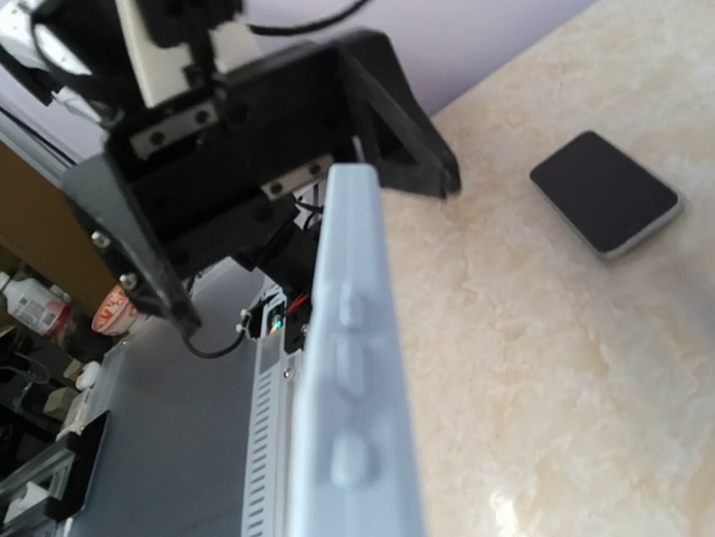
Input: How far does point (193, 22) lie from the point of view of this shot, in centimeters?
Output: 18.7
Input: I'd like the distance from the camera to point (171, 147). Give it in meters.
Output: 0.223
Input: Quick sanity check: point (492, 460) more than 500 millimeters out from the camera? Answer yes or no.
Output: No
